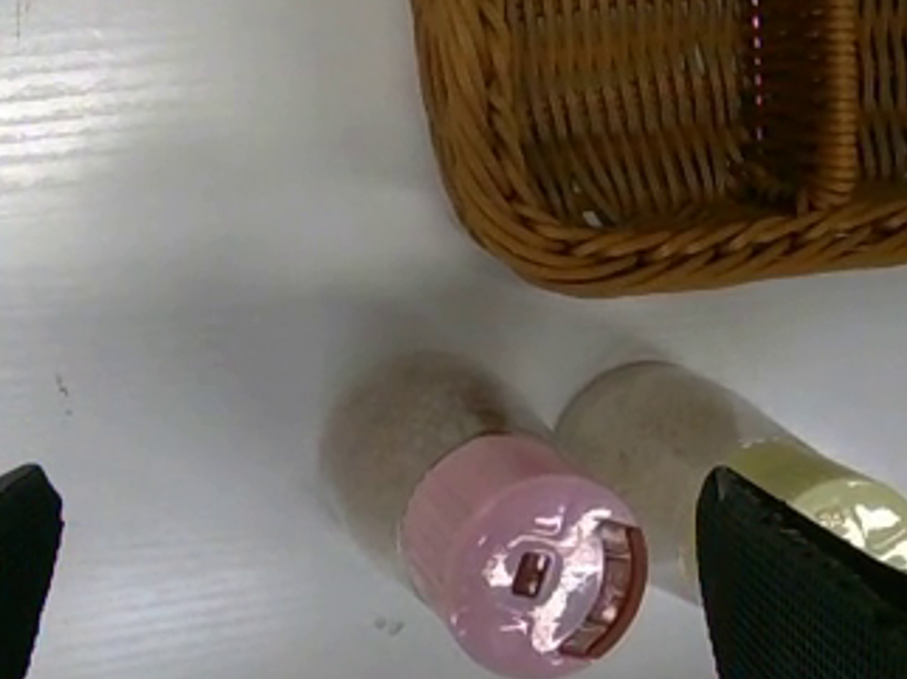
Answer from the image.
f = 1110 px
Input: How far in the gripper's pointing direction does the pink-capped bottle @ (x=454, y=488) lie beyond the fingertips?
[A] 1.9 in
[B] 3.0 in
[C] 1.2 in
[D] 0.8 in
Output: [A] 1.9 in
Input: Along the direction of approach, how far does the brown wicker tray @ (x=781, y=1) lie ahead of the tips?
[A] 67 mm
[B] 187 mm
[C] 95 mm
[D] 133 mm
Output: [B] 187 mm
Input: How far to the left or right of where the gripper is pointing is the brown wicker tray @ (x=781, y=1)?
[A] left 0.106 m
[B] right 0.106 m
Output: [B] right 0.106 m
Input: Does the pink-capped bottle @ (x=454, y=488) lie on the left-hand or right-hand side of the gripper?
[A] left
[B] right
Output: [B] right
